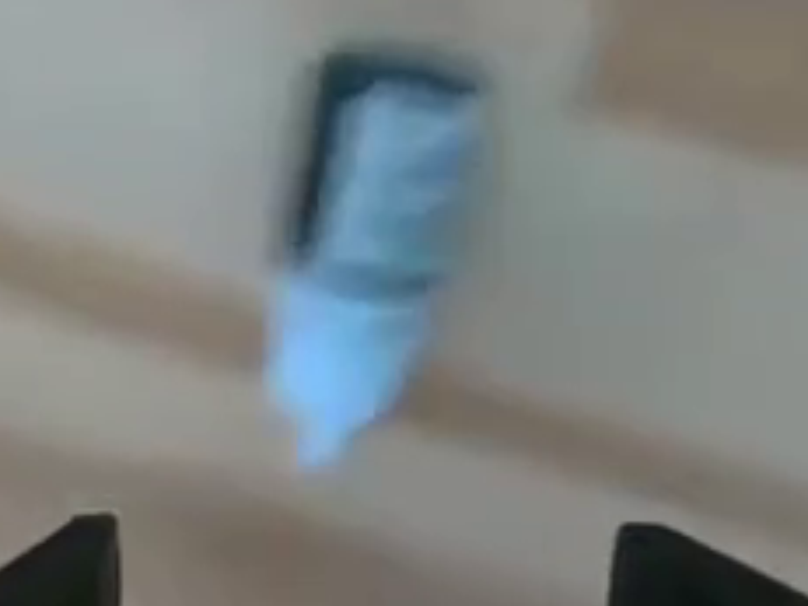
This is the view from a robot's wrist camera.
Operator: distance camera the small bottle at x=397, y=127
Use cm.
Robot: 12.2cm
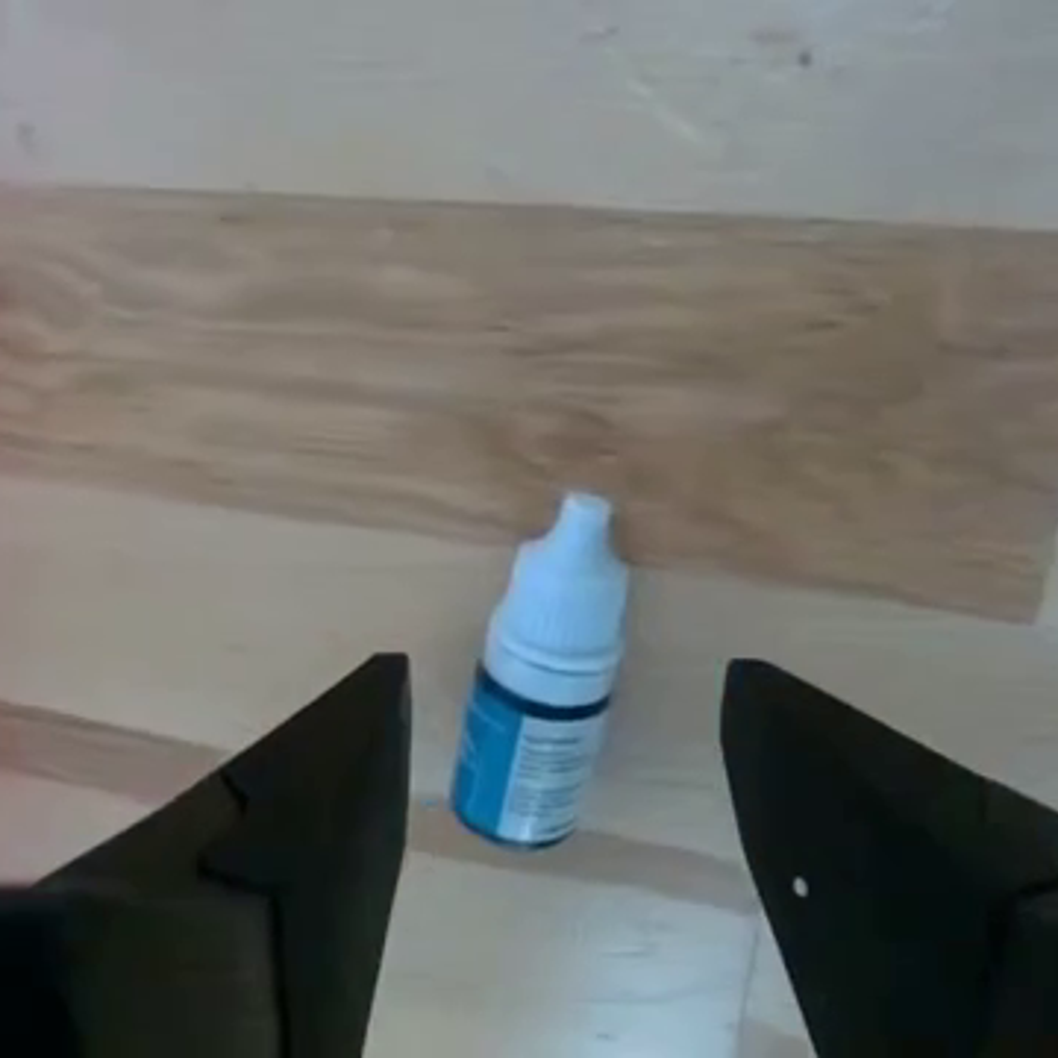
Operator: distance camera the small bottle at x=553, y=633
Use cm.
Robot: 12.2cm
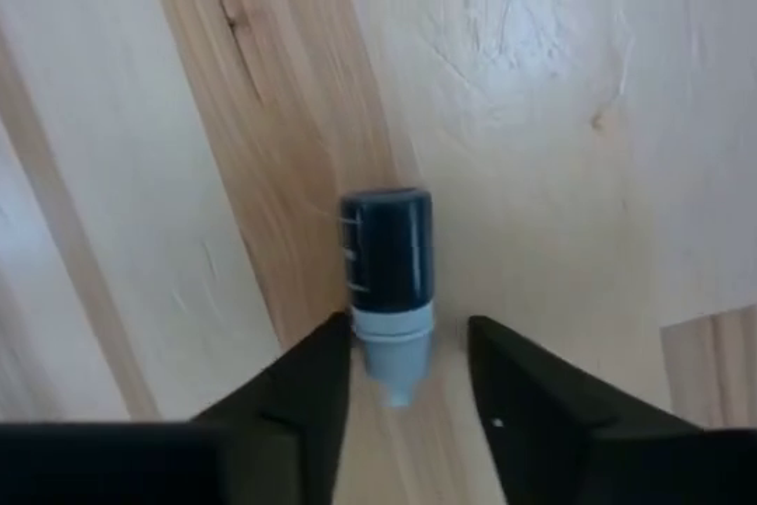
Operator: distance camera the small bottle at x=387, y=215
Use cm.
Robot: 9.1cm
